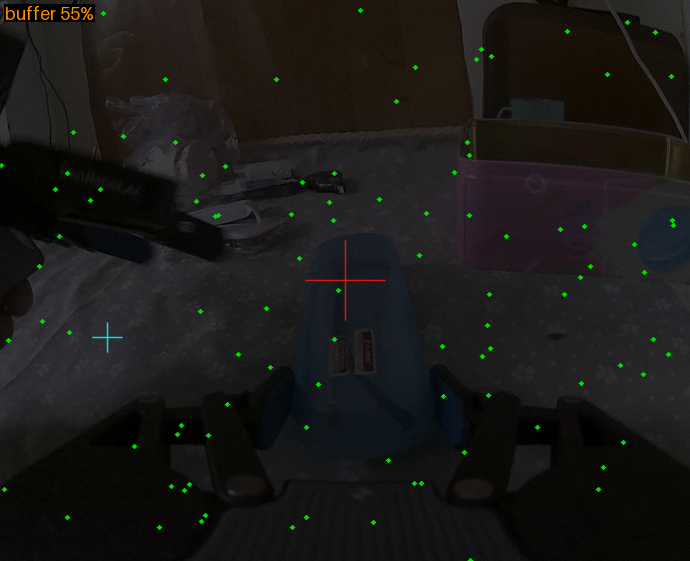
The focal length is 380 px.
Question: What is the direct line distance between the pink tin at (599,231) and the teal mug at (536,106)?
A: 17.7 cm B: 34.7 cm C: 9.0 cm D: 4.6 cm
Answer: B

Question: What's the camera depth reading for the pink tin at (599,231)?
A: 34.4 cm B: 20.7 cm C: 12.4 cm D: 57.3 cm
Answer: B

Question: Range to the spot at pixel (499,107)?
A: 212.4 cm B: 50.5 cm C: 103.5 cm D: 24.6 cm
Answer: B

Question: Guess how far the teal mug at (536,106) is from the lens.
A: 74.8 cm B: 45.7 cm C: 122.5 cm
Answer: B

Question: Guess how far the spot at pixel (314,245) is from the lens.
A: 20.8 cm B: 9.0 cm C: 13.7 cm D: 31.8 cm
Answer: D

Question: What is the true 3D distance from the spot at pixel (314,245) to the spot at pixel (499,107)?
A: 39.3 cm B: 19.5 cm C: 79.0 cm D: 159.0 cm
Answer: A

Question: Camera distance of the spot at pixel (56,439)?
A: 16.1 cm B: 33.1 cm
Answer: A

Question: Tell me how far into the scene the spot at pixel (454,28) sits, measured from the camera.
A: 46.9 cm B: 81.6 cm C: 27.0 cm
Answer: A

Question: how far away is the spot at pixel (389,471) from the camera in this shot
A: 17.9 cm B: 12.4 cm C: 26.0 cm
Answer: B

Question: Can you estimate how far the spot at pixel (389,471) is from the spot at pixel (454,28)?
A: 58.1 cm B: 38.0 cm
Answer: A

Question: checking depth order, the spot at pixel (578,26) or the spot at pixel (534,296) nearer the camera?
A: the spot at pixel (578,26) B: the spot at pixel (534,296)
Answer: B

